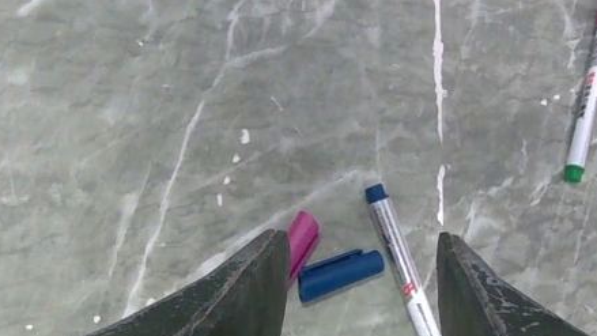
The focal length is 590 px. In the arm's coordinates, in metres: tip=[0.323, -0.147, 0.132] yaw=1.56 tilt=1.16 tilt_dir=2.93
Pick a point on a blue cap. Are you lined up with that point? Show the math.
Blue cap: at (331, 274)
Where the gripper would land if lowered vertically: (257, 272)
Offset right in the picture ≈ -0.020 m (measured in the arm's xy plane; from this camera angle, the point appears right of the landing spot)
Offset up in the picture ≈ -0.010 m
Picture right, in the arm's axes = (cos(yaw), sin(yaw)) = (cos(1.56), sin(1.56)) = (0.011, 1.000)
Picture up, in the arm's axes = (-sin(yaw), cos(yaw)) = (-1.000, 0.011)
Move = offset right * picture right + offset up * picture up = -0.020 * (0.011, 1.000) + (-0.010) * (-1.000, 0.011) = (0.010, -0.020) m
Target = tip + move = (0.323, -0.147) + (0.010, -0.020) = (0.333, -0.167) m
Length of the move = sqrt(0.010^2 + (-0.020)^2) = 0.022 m
Lined up (within 0.02 m)? 0.022 >= 0.02, so no
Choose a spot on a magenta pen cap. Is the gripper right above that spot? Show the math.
Magenta pen cap: at (302, 231)
Where the gripper would land if lowered vertically: (257, 272)
Offset right in the picture ≈ 0.017 m
Offset up in the picture ≈ 0.018 m
Picture right, in the arm's axes = (cos(yaw), sin(yaw)) = (cos(1.56), sin(1.56)) = (0.011, 1.000)
Picture up, in the arm's axes = (-sin(yaw), cos(yaw)) = (-1.000, 0.011)
Move = offset right * picture right + offset up * picture up = 0.017 * (0.011, 1.000) + 0.018 * (-1.000, 0.011) = (-0.018, 0.017) m
Target = tip + move = (0.323, -0.147) + (-0.018, 0.017) = (0.305, -0.130) m
Length of the move = sqrt((-0.018)^2 + 0.017^2) = 0.025 m
Lined up (within 0.02 m)? 0.025 >= 0.02, so no
